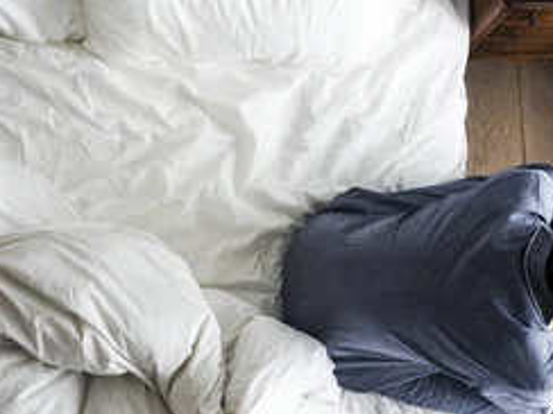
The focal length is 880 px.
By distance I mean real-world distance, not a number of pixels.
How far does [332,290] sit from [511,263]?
342mm

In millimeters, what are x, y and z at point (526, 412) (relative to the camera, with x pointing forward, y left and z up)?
(1663, -456, -379)

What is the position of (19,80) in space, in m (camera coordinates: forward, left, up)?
(1.74, 0.52, 0.26)

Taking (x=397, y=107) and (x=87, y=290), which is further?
(x=397, y=107)

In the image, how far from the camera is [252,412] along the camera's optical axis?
144cm

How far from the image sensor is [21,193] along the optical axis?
1.60 m

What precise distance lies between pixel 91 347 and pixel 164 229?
38 centimetres

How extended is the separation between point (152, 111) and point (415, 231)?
598 millimetres

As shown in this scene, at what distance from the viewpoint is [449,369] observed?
1.55m

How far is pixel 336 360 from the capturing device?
5.49 feet

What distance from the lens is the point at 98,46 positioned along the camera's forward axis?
176 cm

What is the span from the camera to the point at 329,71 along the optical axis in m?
1.85

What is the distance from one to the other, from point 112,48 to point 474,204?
0.78 meters

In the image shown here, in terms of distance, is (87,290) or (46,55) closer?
(87,290)

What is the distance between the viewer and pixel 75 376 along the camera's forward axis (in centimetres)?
149

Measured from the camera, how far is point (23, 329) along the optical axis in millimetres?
1418

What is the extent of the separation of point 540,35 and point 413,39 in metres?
0.33

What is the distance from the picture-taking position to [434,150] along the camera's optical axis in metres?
1.87

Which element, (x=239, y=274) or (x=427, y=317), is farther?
(x=239, y=274)

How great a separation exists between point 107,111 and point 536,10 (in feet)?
3.02

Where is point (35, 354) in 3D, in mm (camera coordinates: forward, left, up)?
(1429, 402, -246)
